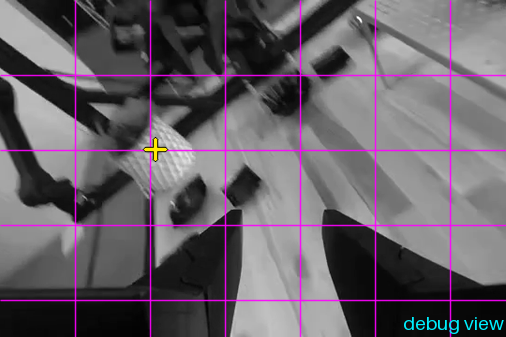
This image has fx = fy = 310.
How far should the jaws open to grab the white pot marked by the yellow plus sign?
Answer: approximately 0.119 m
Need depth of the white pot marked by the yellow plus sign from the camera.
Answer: approximately 0.587 m
